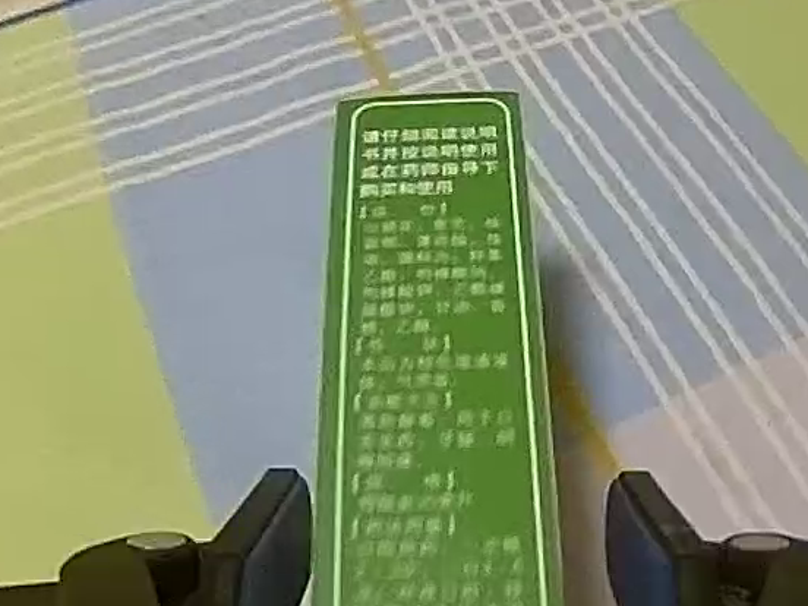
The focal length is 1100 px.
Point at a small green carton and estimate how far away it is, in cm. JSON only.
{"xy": [439, 602], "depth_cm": 11.3}
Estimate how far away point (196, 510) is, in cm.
19.2
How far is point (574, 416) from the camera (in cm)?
20.1
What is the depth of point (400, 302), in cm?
13.7
